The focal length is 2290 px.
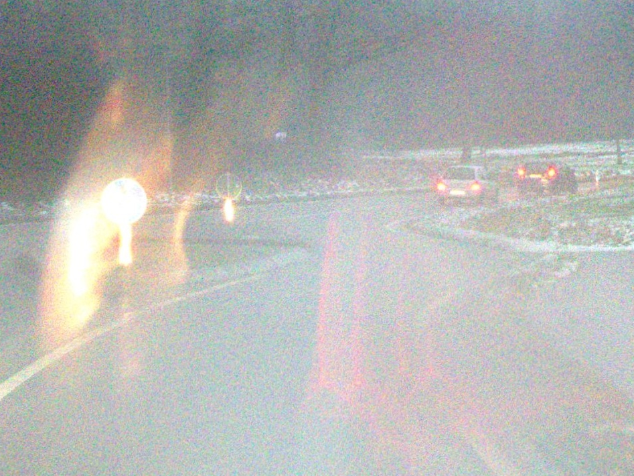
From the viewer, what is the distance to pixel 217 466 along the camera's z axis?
11670mm

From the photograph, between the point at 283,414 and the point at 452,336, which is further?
the point at 452,336

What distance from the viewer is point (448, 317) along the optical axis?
2326 centimetres

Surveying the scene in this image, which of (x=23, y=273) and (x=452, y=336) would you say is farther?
(x=23, y=273)

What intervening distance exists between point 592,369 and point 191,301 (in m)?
10.6

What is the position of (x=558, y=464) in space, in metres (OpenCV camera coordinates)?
(1.26, 1.18, 12.10)

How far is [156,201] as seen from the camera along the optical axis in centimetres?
3012

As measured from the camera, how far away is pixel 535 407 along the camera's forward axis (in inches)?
564

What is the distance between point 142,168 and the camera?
1186 inches

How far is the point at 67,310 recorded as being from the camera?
98.7ft

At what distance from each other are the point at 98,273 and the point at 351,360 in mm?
11988

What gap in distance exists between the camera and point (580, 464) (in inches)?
468

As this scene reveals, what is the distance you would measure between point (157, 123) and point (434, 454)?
59.6 ft

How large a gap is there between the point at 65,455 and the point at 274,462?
1131 millimetres

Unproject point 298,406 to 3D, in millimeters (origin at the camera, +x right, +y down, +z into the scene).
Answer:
(-118, 1057, 14539)

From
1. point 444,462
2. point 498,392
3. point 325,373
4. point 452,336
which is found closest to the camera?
point 444,462

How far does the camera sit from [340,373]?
16966mm

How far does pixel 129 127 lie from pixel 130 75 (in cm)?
69

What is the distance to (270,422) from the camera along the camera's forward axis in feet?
45.2

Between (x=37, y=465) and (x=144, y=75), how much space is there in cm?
1900

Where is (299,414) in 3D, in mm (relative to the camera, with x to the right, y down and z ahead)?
(-107, 1077, 14129)

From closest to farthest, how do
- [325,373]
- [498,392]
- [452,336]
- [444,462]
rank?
[444,462]
[498,392]
[325,373]
[452,336]
